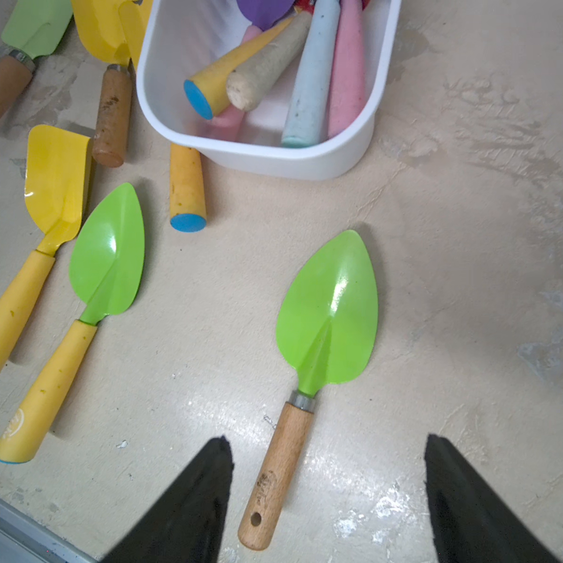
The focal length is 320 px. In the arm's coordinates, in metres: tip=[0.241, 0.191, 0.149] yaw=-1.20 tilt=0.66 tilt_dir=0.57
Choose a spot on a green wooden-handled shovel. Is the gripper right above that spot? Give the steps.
Green wooden-handled shovel: at (326, 327)
Going straight down, the gripper lands at: (356, 390)
Gap right in the picture ≈ -0.021 m
Gap up in the picture ≈ 0.042 m
Picture right, in the arm's axes = (cos(yaw), sin(yaw)) = (cos(-1.20), sin(-1.20)) = (0.362, -0.932)
Picture up, in the arm's axes = (-sin(yaw), cos(yaw)) = (0.932, 0.362)
Move = gap right × picture right + gap up × picture up = -0.021 × (0.362, -0.932) + 0.042 × (0.932, 0.362) = (0.032, 0.035) m
New position = tip + move = (0.241, 0.191) + (0.032, 0.035) = (0.273, 0.226) m
Length of the move = √(0.032² + 0.035²) = 0.047 m
Lined up (within 0.02 m)? 0.047 ≥ 0.02, so no
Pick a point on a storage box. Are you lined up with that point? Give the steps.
Storage box: at (195, 30)
Going straight down, the gripper lands at: (356, 390)
Gap right in the picture ≈ -0.125 m
Gap up in the picture ≈ 0.261 m
Picture right, in the arm's axes = (cos(yaw), sin(yaw)) = (cos(-1.20), sin(-1.20)) = (0.362, -0.932)
Picture up, in the arm's axes = (-sin(yaw), cos(yaw)) = (0.932, 0.362)
Move = gap right × picture right + gap up × picture up = -0.125 × (0.362, -0.932) + 0.261 × (0.932, 0.362) = (0.198, 0.211) m
New position = tip + move = (0.241, 0.191) + (0.198, 0.211) = (0.439, 0.402) m
Length of the move = √(0.198² + 0.211²) = 0.289 m
Lined up (within 0.02 m)? 0.289 ≥ 0.02, so no
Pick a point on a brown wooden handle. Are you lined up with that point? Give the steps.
Brown wooden handle: at (113, 114)
Going straight down, the gripper lands at: (356, 390)
Gap right in the picture ≈ -0.201 m
Gap up in the picture ≈ 0.207 m
Picture right, in the arm's axes = (cos(yaw), sin(yaw)) = (cos(-1.20), sin(-1.20)) = (0.362, -0.932)
Picture up, in the arm's axes = (-sin(yaw), cos(yaw)) = (0.932, 0.362)
Move = gap right × picture right + gap up × picture up = -0.201 × (0.362, -0.932) + 0.207 × (0.932, 0.362) = (0.120, 0.262) m
New position = tip + move = (0.241, 0.191) + (0.120, 0.262) = (0.361, 0.453) m
Length of the move = √(0.120² + 0.262²) = 0.288 m
Lined up (within 0.02 m)? 0.288 ≥ 0.02, so no
